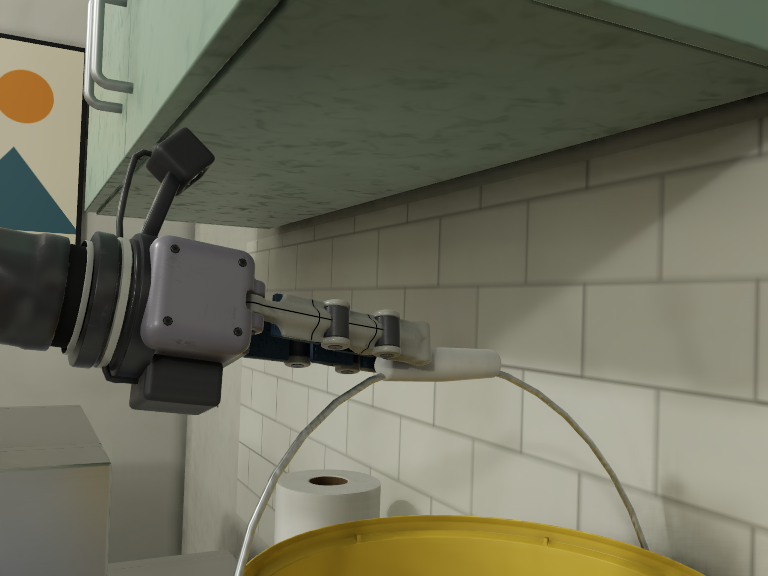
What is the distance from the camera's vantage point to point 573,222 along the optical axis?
0.585 metres

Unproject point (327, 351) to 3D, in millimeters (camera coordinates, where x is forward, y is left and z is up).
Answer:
(406, 32, -36)

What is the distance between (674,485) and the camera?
1.589 ft

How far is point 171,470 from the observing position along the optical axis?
1.856 meters

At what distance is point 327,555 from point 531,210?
33.7cm

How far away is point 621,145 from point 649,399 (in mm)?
191

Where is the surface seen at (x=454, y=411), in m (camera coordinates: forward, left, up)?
(0.732, -0.072, -0.126)

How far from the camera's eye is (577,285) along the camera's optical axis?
1.895 ft

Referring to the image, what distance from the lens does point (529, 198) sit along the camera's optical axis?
2.092ft

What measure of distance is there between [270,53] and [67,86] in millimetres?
1573

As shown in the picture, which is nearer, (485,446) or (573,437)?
(573,437)

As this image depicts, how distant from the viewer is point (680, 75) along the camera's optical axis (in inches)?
15.63

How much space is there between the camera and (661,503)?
1.619ft

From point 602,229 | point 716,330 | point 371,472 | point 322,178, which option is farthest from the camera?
point 371,472

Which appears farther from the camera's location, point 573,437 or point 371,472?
point 371,472

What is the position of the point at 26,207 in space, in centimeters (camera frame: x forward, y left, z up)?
(169.8, 84.8, 19.1)

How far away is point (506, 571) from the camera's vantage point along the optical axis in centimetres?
51.3

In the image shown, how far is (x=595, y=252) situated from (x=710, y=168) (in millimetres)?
115

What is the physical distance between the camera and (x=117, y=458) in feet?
5.895

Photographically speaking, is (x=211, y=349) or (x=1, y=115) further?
(x=1, y=115)

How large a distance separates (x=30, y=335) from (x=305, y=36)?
0.191 m

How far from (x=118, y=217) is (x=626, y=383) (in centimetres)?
37.0

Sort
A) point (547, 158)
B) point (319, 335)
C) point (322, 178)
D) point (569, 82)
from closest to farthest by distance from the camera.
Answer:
point (319, 335) → point (569, 82) → point (547, 158) → point (322, 178)
